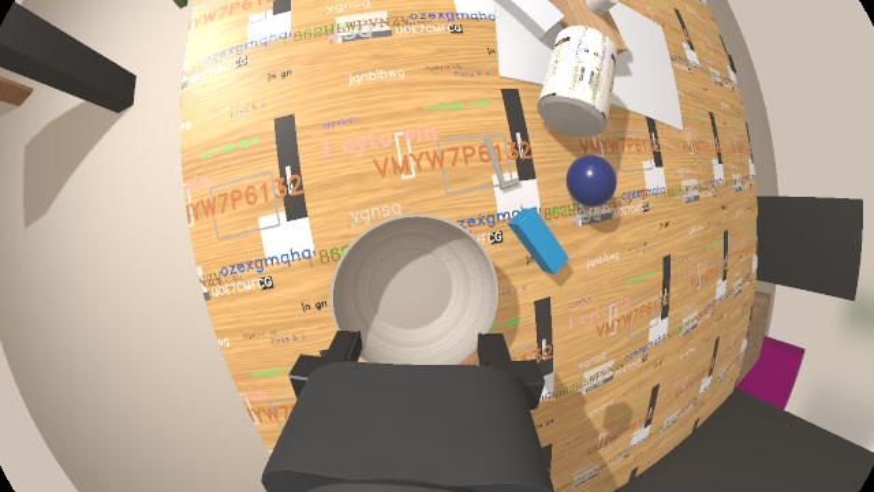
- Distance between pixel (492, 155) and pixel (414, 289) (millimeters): 152
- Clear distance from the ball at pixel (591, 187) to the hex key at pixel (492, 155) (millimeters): 53
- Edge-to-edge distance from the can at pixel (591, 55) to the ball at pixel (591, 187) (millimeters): 20
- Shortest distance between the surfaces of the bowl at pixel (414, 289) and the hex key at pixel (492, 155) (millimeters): 70
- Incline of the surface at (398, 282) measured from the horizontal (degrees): 0
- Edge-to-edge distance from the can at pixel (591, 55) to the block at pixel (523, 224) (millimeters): 99
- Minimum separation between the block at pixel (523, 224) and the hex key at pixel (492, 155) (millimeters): 26
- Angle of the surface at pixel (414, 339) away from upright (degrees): 58
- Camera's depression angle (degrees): 77
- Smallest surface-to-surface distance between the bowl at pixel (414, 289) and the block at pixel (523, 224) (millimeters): 48
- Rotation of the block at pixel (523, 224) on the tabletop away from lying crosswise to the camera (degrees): 49
